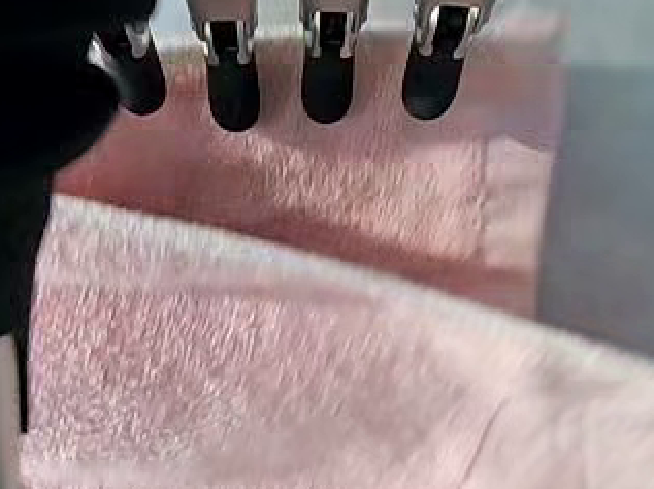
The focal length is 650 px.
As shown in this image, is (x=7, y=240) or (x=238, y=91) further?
(x=238, y=91)

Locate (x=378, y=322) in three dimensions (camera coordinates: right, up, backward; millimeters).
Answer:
(13, -20, -168)

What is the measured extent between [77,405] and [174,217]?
2.23 inches

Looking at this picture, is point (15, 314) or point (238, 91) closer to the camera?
point (15, 314)

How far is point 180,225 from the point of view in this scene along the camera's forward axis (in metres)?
0.158

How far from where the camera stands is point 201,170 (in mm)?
166

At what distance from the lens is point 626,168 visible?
0.710 ft

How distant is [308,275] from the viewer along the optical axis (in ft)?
0.527

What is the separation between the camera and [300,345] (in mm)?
165

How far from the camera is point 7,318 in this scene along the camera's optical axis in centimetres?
6.1

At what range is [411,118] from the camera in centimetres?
16.1

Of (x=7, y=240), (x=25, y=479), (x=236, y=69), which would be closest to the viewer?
(x=7, y=240)

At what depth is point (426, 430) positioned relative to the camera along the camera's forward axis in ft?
0.596

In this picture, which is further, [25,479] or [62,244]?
[25,479]

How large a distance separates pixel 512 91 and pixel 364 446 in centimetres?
10.1

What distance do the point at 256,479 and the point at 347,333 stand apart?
5.3 cm

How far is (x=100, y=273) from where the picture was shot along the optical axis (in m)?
0.156

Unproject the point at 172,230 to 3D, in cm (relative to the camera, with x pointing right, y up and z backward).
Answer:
(-3.8, 0.4, -15.7)

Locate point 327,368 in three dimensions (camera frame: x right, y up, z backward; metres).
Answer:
(0.000, -0.032, -0.168)

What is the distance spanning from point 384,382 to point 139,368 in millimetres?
64

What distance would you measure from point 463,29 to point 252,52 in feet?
0.147

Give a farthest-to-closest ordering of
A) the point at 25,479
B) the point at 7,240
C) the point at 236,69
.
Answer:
the point at 25,479 → the point at 236,69 → the point at 7,240

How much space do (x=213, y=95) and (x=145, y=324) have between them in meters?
0.058
